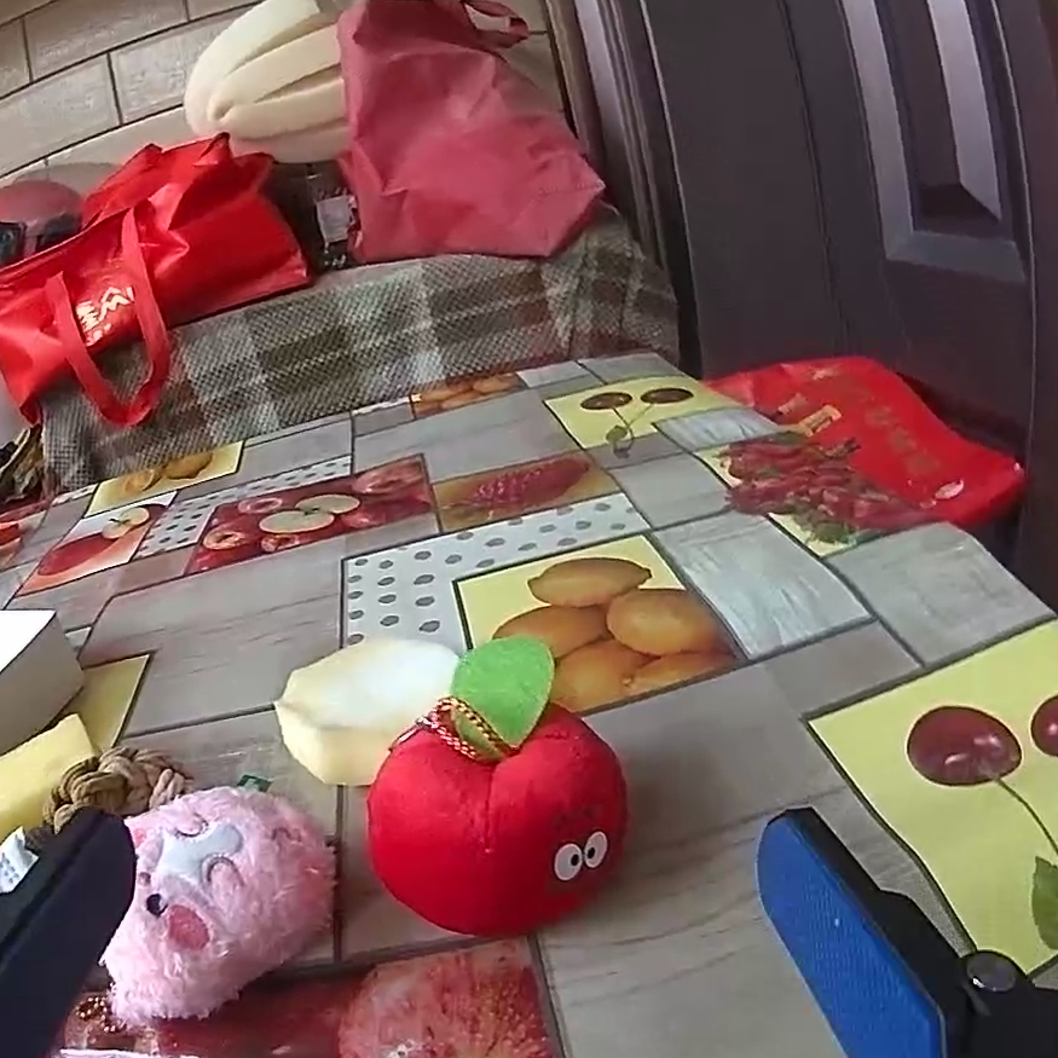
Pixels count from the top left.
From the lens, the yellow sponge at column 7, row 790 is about 9.1 inches away.
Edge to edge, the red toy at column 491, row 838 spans 2.6 inches.
